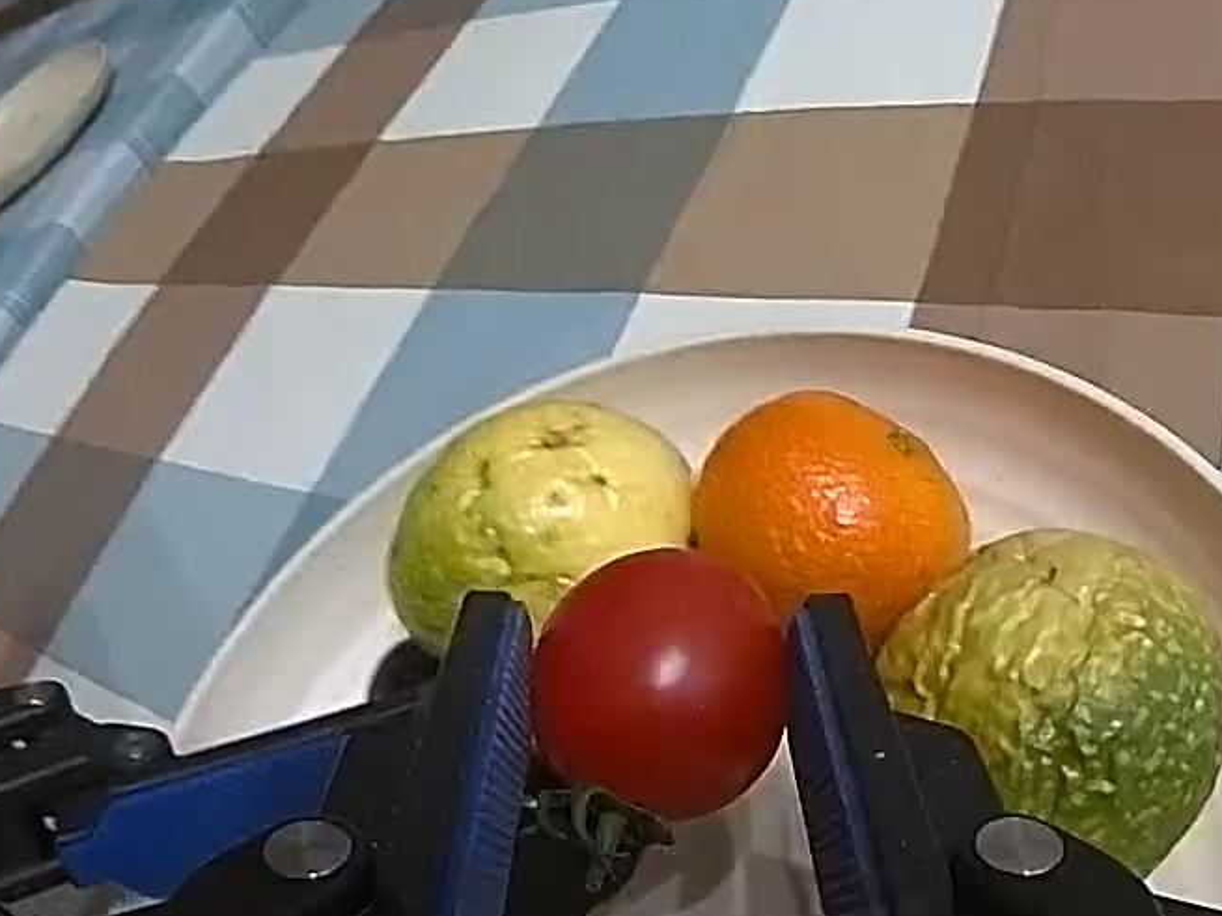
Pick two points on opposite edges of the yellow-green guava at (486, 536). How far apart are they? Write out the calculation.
True size ≈ 5.2 cm
Endpoints: (388, 592), (662, 436)
Size in the image = √((662 − 388)² + (592 − 436)²) = 315 px
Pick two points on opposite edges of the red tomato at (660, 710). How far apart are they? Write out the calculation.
True size ≈ 3.1 cm
Endpoints: (660, 549), (660, 818)
Size in the image = 818 − 549 = 269 px
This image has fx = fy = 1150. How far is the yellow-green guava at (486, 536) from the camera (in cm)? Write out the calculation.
Distance from the camera = focal length × true size ÷ size in the image = 1150 × 5.2 ÷ 315 = 19.0 cm
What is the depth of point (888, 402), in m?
0.20
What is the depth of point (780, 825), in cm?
17.3
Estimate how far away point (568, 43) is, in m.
0.37
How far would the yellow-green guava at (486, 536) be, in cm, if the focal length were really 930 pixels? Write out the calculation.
Distance from the camera = focal length × true size ÷ size in the image = 930 × 5.2 ÷ 315 = 15.4 cm
